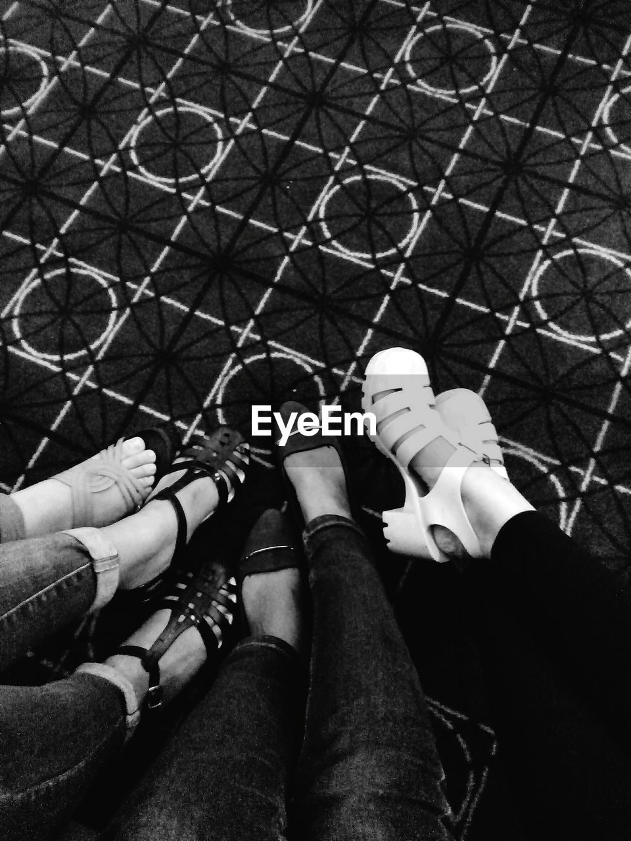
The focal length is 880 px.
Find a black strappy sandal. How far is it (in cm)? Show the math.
Location: (200, 463)
Opposite edges: (140, 601), (231, 430)
Apparent size = √((231 − 140)² + (601 − 430)²) = 194 px
Real size ≈ 21.7 cm
Depth = focal length × real size ÷ apparent size = 880 × 21.7 ÷ 194 = 98.4 cm
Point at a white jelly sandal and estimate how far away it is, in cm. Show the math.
Location: (407, 445)
Opposite edges: (390, 349), (444, 561)
Apparent size = √((444 − 390)² + (561 − 349)²) = 219 px
Real size ≈ 23.7 cm
Depth = focal length × real size ÷ apparent size = 880 × 23.7 ÷ 219 = 95.2 cm
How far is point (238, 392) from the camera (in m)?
1.030
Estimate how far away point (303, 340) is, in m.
1.037
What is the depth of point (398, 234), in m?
1.066
